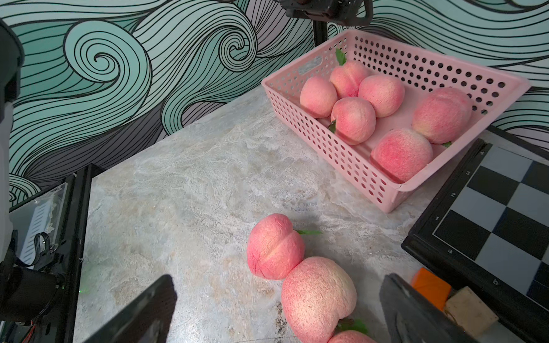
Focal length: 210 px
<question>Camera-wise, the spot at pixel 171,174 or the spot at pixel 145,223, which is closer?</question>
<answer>the spot at pixel 145,223</answer>
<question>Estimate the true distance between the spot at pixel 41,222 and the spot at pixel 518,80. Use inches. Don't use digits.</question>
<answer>thirty-six inches</answer>
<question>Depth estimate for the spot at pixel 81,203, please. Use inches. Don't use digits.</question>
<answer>nineteen inches</answer>
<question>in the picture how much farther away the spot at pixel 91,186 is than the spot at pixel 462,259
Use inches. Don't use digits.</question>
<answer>eleven inches</answer>
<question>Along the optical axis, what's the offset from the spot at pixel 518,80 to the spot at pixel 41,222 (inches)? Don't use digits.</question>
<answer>seven inches</answer>
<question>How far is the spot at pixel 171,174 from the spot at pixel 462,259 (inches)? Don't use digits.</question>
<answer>twenty inches</answer>
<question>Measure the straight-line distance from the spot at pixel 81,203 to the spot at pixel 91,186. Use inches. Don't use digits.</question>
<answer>two inches</answer>
